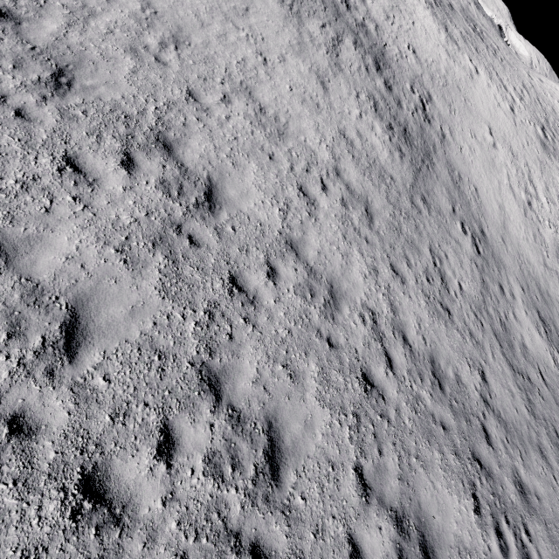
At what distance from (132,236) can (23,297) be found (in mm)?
2011

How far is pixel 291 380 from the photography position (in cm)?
607

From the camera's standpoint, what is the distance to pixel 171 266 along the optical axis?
5.82m

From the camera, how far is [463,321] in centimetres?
1038

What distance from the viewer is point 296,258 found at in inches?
301

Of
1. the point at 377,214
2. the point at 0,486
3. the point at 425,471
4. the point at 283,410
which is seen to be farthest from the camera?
the point at 377,214

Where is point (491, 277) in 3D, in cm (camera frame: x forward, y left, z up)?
(1295, -982, 10)

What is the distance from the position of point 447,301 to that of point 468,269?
9.66 ft

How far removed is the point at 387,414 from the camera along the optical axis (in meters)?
6.95

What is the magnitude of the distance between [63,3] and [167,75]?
9.11ft

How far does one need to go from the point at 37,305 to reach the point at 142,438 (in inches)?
108

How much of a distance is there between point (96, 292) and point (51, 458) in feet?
8.21

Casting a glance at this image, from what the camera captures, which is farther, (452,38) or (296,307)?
(452,38)

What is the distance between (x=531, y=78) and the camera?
3178cm

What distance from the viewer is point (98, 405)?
4.35m

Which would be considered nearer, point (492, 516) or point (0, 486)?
point (0, 486)

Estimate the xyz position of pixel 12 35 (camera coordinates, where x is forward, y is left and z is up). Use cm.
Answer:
(620, 592, 541)

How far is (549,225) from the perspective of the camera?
19859mm

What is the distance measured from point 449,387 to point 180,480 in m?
7.89

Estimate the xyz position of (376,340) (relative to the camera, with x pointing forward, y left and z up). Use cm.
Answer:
(784, -273, -170)

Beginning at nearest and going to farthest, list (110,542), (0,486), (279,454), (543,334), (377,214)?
(0,486) < (110,542) < (279,454) < (377,214) < (543,334)

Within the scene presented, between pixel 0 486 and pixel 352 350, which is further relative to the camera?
pixel 352 350

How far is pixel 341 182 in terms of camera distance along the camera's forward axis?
999 cm
